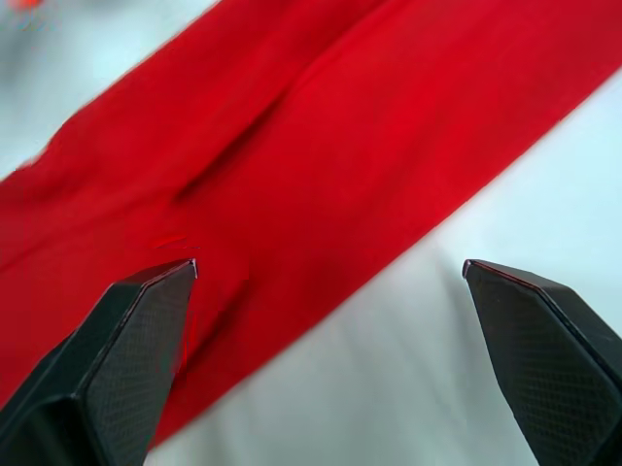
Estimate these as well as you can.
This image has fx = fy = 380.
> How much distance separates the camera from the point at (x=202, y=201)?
14.6 cm, roughly.
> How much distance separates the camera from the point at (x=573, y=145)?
11.6 cm, roughly.
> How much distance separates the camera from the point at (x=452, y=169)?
12.5 cm, roughly.
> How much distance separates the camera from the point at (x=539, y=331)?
6.9 cm, roughly.
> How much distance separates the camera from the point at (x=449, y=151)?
12.7 cm, roughly.
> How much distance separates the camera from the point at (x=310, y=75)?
15.2 cm, roughly.
